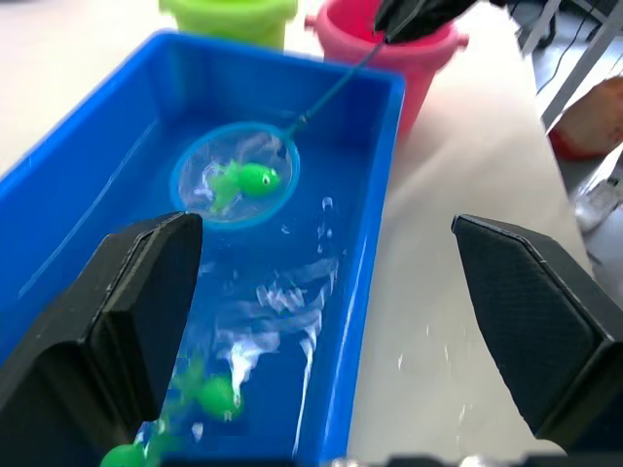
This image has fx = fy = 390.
true distance the point at (291, 305) to the point at (547, 410) ... 17 cm
the point at (506, 127) observed depth ... 40 cm
the point at (304, 382) camera range ... 20 cm
deeper object, the point at (547, 410) vs the point at (312, 268) ... the point at (312, 268)
the point at (339, 260) depth ... 24 cm
camera range to the point at (291, 305) ... 22 cm
the point at (280, 315) camera distance ... 22 cm
the point at (312, 268) to the point at (506, 127) dist ... 29 cm
